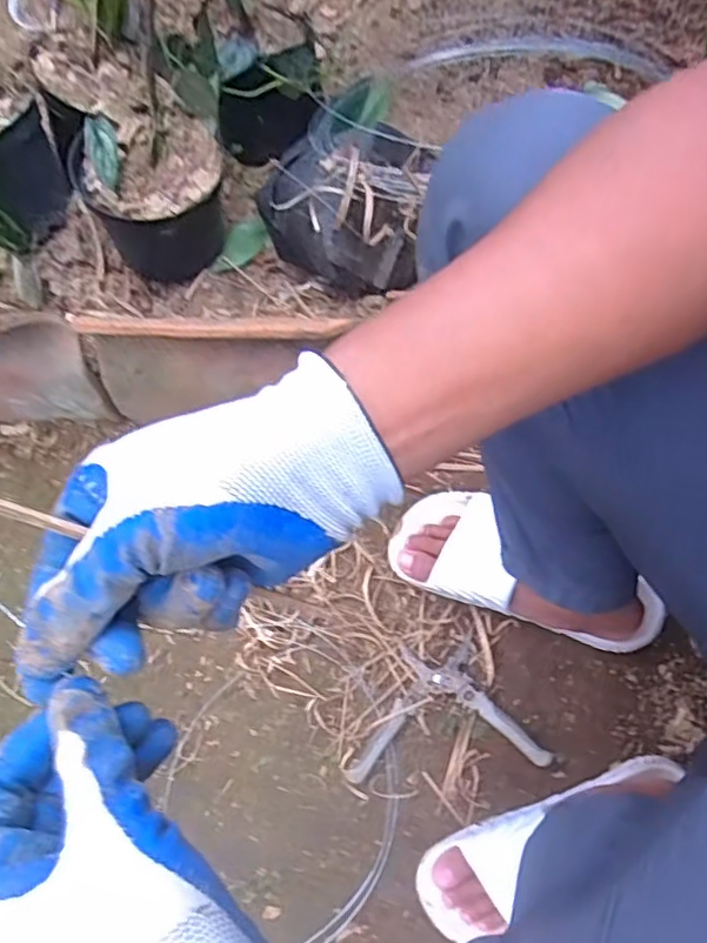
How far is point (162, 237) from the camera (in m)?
0.638
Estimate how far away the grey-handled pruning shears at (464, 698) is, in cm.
71.6
